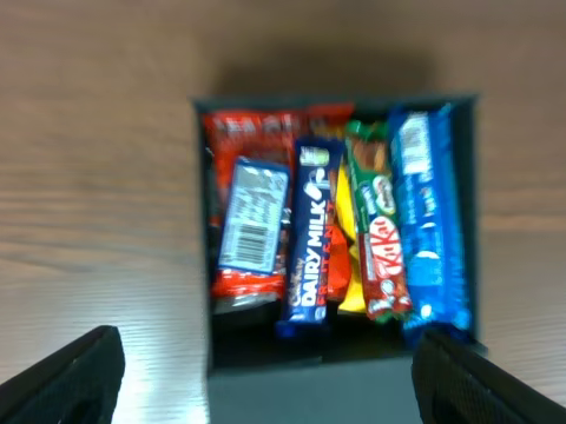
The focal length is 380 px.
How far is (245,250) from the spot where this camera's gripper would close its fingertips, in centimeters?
17.6

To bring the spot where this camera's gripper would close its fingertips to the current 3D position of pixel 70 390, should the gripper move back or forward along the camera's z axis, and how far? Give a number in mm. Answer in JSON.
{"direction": "back", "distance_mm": 24}

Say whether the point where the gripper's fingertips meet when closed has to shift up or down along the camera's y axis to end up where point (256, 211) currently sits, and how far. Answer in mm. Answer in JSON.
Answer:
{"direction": "up", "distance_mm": 34}

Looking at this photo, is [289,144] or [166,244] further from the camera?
[166,244]

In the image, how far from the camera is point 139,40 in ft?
1.003

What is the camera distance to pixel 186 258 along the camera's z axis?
0.319 metres

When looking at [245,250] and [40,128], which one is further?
[40,128]

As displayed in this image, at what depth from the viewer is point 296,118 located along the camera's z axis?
29.0cm

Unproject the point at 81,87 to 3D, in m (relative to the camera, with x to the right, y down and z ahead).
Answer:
(-0.162, -0.100, 0.300)

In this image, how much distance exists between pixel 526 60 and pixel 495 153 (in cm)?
9.1

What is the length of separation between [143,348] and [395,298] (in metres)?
0.209

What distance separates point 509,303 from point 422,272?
158 millimetres

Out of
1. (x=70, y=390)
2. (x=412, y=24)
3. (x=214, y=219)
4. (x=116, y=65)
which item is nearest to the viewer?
(x=70, y=390)

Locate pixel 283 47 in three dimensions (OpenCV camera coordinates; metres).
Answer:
(0.000, -0.139, 0.325)

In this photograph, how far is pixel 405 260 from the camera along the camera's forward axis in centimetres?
27.7

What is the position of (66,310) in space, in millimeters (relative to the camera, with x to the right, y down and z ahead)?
(-179, 81, 305)

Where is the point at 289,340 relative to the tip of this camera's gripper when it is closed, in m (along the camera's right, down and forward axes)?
(0.010, 0.061, 0.185)

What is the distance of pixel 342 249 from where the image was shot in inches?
11.37

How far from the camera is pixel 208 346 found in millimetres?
253

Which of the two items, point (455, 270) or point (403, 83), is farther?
point (403, 83)

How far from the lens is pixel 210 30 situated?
0.315 meters

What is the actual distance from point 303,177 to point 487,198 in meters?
0.201

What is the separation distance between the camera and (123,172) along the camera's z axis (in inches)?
12.12

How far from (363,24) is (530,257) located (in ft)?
0.873

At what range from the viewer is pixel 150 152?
0.311 m

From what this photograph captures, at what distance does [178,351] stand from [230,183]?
157 mm

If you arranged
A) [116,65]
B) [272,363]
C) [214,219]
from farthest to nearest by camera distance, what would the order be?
[116,65] > [214,219] > [272,363]
